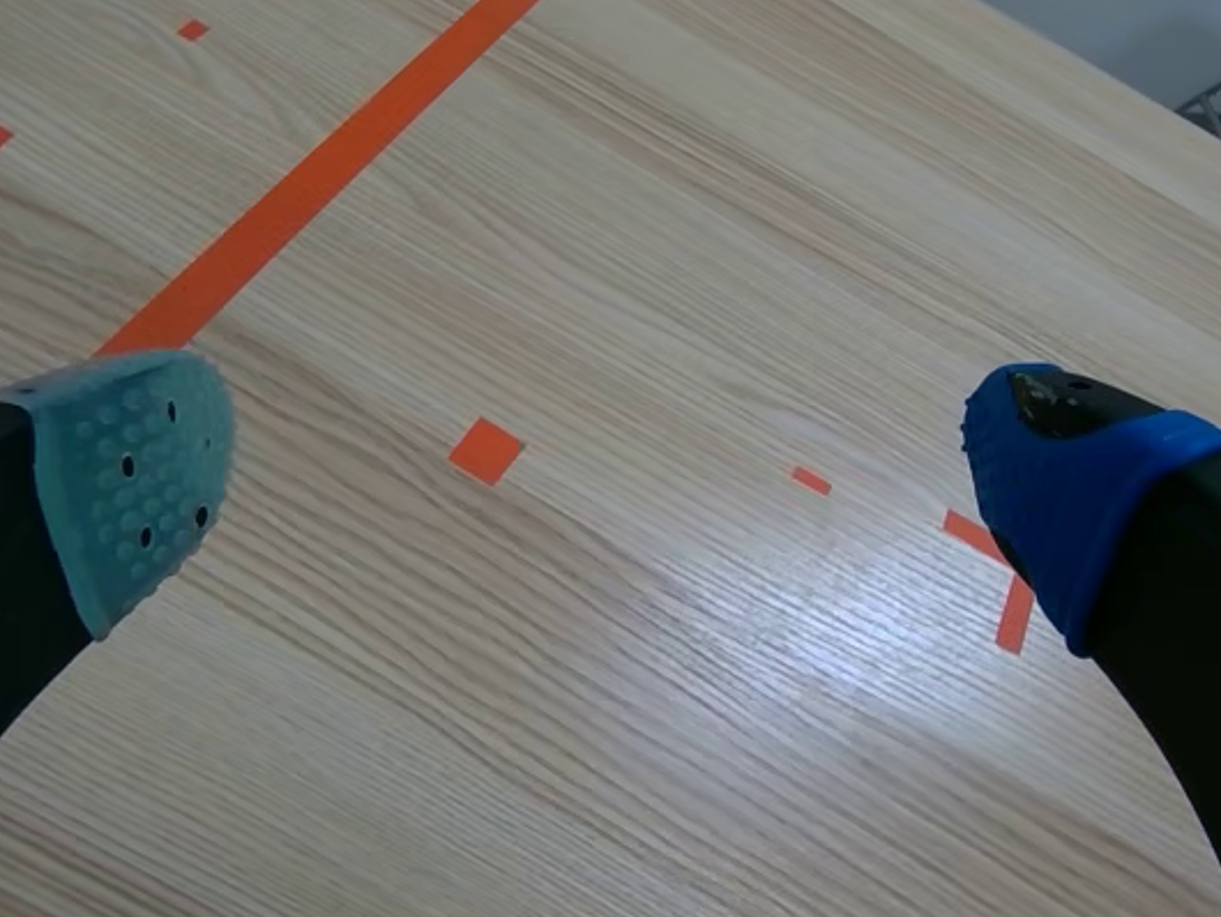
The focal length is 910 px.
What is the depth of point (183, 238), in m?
0.32
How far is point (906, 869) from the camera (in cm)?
28.9
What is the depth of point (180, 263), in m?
0.32
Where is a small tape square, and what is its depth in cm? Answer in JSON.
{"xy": [482, 450], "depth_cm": 31.4}
